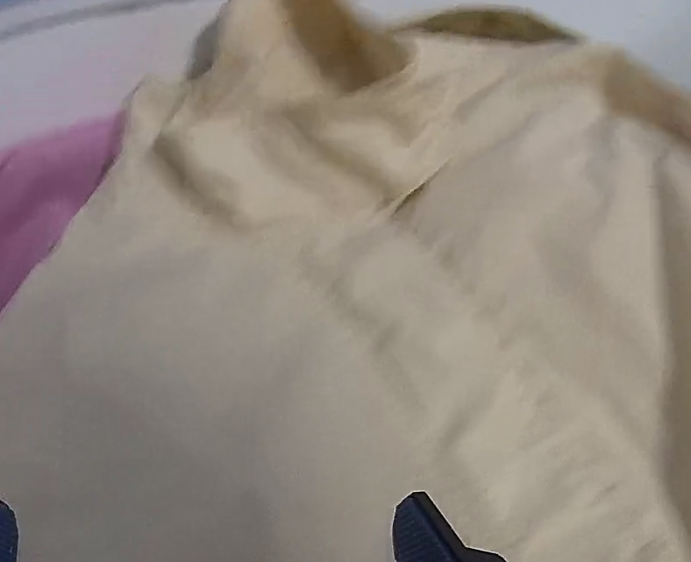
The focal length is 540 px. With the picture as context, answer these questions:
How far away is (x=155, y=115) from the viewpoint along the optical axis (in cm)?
27.7

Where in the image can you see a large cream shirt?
(292, 363)

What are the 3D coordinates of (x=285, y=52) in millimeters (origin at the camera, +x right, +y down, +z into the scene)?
(-28, -133, 293)

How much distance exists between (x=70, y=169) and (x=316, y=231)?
14.1 centimetres

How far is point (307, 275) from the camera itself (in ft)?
0.788

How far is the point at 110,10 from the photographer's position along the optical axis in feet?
0.765

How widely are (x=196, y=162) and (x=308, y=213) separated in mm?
59

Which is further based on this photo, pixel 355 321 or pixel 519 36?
pixel 519 36

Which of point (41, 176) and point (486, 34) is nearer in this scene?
point (41, 176)

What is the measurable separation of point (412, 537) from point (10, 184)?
26.6cm

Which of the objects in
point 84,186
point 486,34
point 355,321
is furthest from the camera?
point 486,34

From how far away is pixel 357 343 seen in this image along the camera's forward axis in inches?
8.66

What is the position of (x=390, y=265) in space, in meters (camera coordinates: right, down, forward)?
(0.021, -0.007, 0.249)

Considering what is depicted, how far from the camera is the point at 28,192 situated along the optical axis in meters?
0.256

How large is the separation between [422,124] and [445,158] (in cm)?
2.2

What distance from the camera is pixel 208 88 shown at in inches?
11.07

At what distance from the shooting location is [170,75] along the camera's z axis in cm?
27.4

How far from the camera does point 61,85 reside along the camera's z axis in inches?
9.48
